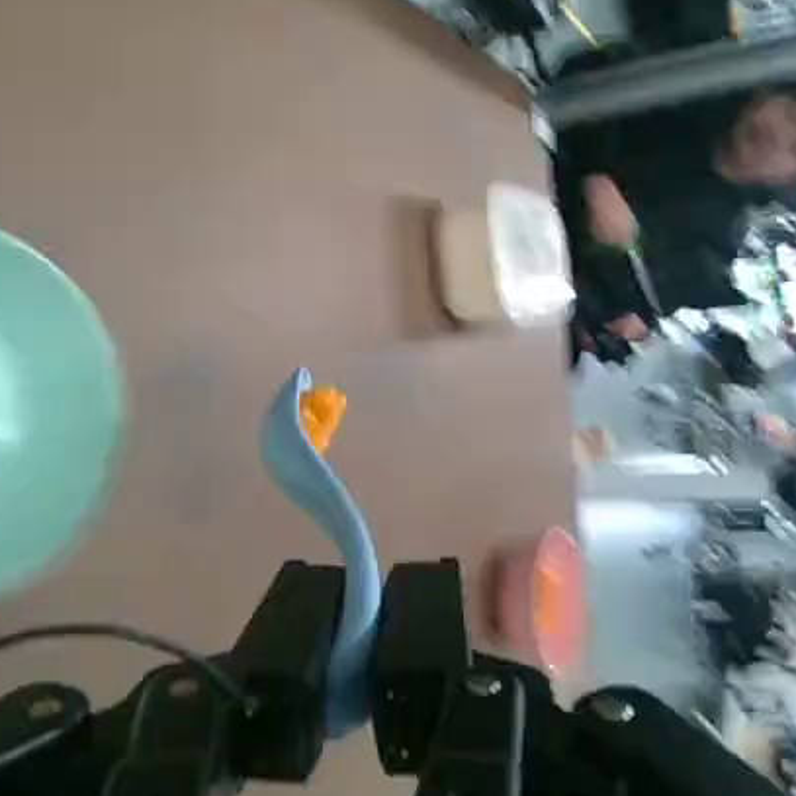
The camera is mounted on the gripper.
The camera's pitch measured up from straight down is 61 degrees.
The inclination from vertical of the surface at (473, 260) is 8 degrees.
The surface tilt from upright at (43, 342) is 18 degrees.
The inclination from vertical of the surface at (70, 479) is 20 degrees.
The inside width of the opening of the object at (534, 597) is 5.0 inches.
